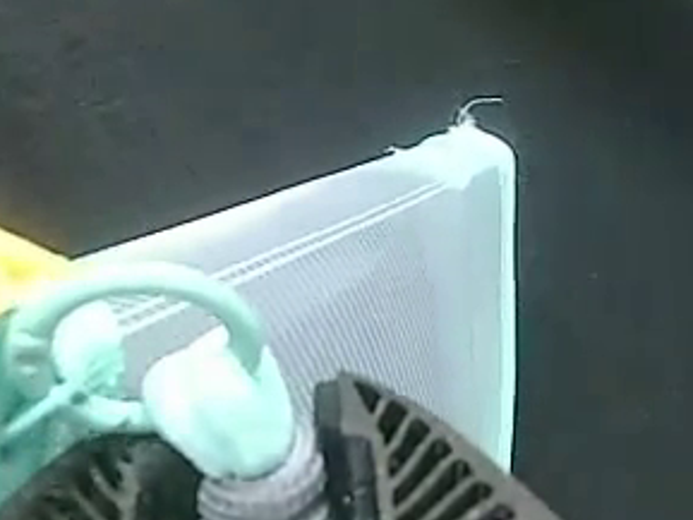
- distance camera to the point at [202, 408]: 123 mm
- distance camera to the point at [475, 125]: 408 mm
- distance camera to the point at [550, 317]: 377 mm
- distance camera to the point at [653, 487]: 354 mm
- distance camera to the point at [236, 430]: 123 mm
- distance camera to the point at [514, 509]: 110 mm
